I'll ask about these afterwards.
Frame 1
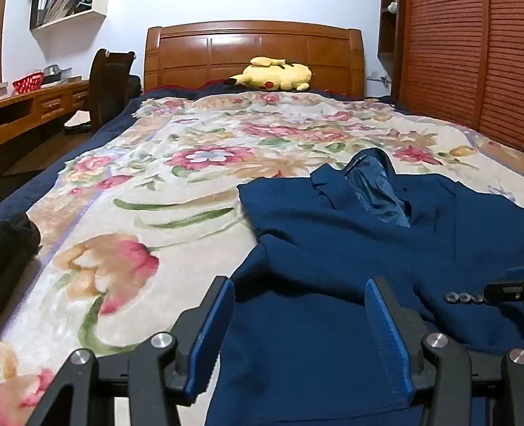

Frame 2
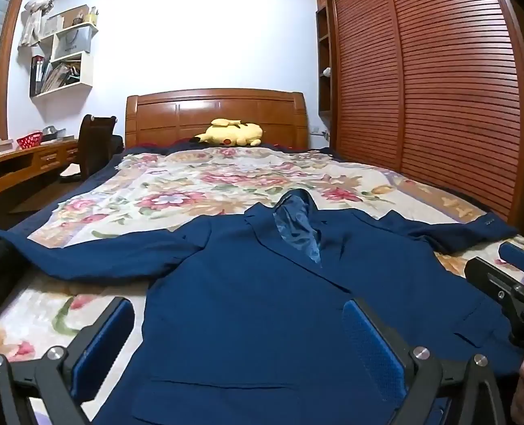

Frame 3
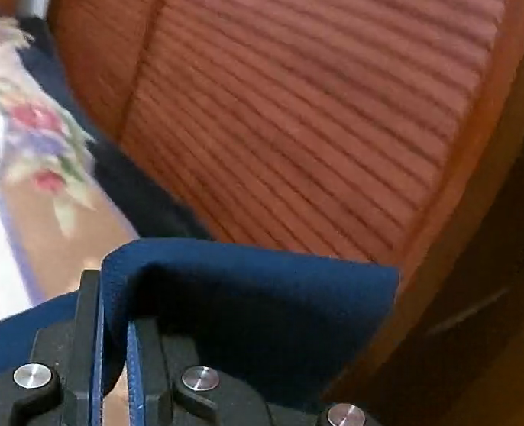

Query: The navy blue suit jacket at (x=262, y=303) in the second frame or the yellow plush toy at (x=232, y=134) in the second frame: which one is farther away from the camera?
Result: the yellow plush toy
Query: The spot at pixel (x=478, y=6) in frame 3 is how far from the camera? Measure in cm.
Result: 39.5 cm
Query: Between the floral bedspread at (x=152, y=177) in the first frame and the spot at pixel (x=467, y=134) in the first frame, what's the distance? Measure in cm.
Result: 89.0 cm
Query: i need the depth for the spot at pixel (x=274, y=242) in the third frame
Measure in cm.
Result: 62.2 cm
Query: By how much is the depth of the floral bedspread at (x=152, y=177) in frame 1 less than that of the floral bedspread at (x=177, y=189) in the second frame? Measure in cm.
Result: 24.1 cm
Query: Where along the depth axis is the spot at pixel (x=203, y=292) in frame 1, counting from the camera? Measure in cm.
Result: 28.2 cm
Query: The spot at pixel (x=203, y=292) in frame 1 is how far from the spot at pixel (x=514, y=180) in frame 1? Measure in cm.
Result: 71.9 cm
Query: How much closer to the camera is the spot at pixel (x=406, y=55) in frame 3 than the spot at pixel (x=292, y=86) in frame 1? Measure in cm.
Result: 107.9 cm
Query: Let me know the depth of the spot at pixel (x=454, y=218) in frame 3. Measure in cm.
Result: 42.9 cm
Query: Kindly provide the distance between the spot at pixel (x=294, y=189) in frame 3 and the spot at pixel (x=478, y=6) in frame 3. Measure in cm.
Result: 31.6 cm
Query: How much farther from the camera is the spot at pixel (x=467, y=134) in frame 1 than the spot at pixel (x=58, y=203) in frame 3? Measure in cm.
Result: 17.3 cm
